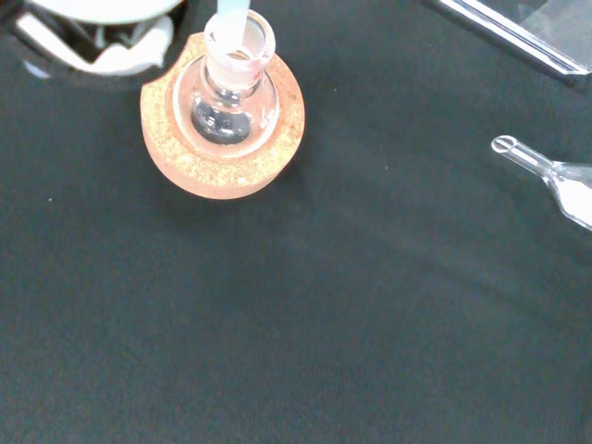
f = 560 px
Estimate depth: the flask near (227, 103).
roughly 254 mm

How far is the spot at (283, 276) from me, looking through this camera?
roughly 295 mm

Please tell me the depth of the spot at (81, 351) as seen from the camera.
roughly 264 mm

please estimate depth for the spot at (368, 253)
roughly 310 mm

distance from camera to the spot at (339, 49)?
roughly 327 mm

How much distance separates the camera from the spot at (378, 209)?
roughly 316 mm

Let me know the depth of the spot at (158, 418).
roughly 268 mm

Please estimate how far the flask near (227, 103) lies from the spot at (339, 49).
roughly 102 mm

